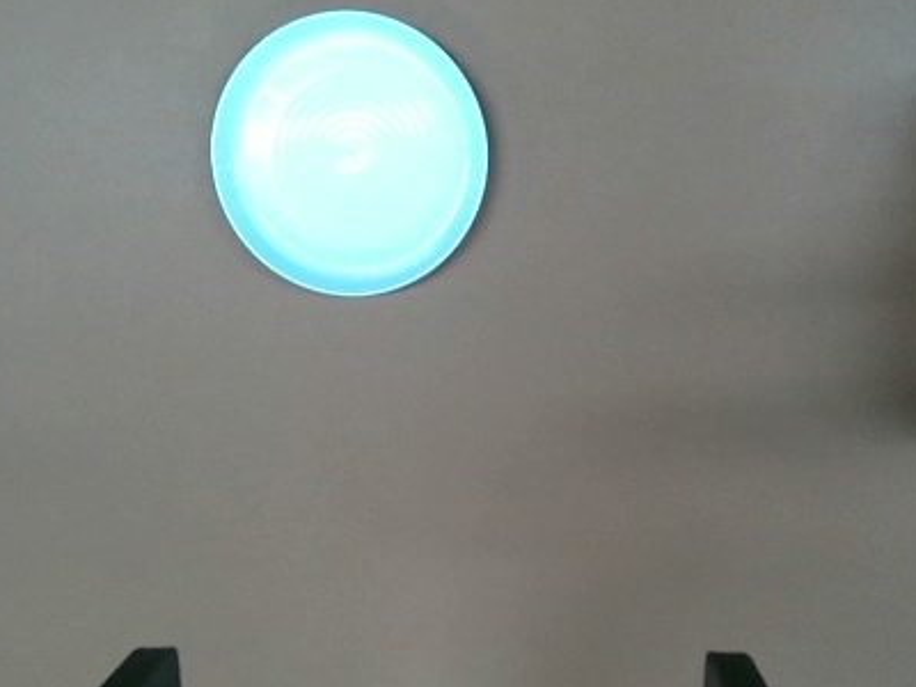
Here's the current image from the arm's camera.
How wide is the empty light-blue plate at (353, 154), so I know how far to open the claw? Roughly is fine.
Approximately 7 inches

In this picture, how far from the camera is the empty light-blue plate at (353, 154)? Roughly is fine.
Approximately 24 inches

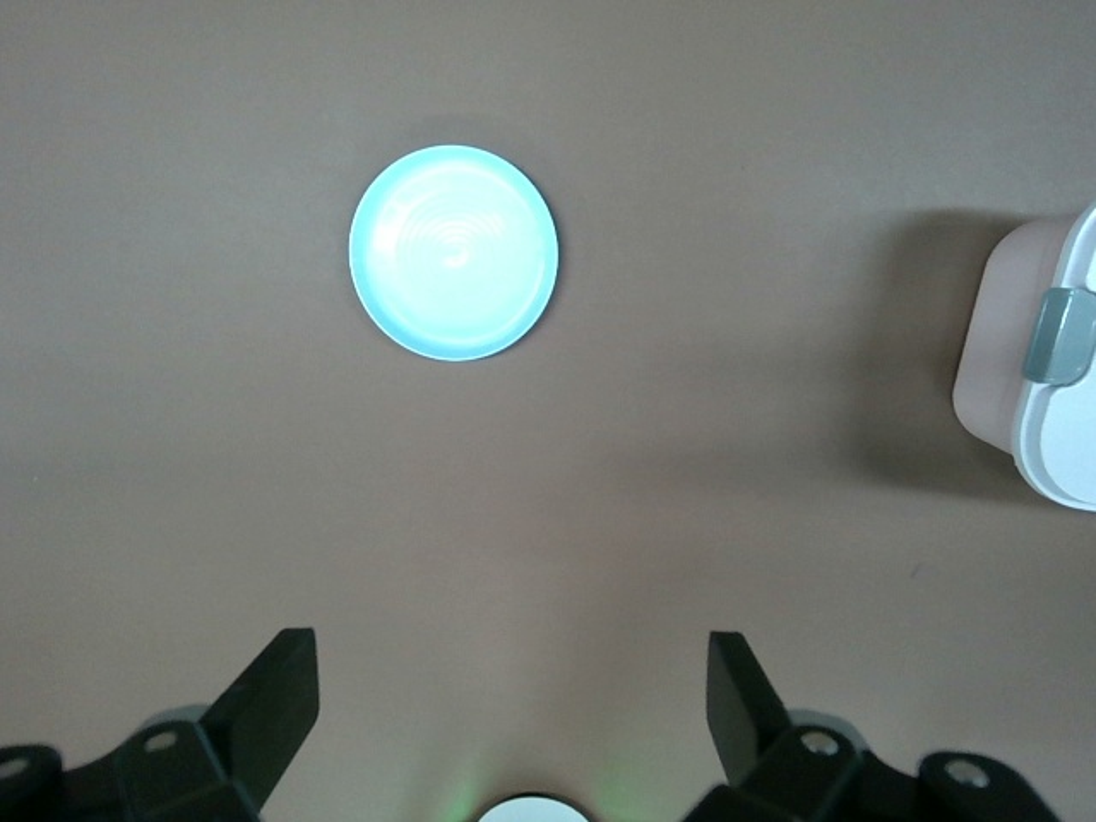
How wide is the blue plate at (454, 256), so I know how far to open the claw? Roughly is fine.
Approximately 7 inches

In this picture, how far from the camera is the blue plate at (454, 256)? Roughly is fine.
Approximately 23 inches

